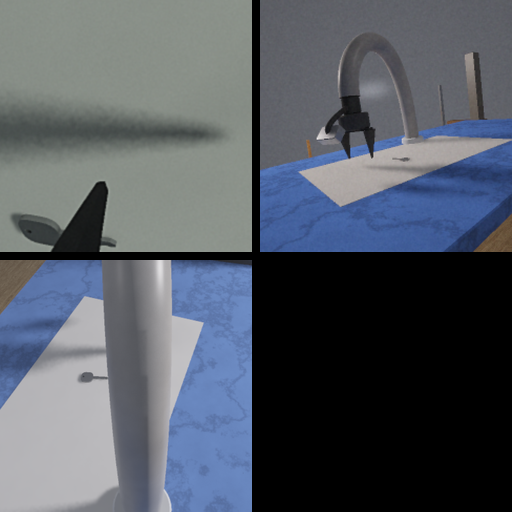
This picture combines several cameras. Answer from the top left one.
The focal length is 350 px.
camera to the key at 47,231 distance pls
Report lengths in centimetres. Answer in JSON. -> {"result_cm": 18.7}
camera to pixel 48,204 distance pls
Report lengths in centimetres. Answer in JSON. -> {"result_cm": 17.5}
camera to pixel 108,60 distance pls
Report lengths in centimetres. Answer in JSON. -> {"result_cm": 11.3}
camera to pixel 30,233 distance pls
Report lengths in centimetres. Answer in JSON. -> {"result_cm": 19.3}
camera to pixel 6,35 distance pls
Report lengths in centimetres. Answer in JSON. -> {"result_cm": 11.4}
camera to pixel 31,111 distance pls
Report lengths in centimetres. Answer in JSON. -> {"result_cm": 13.5}
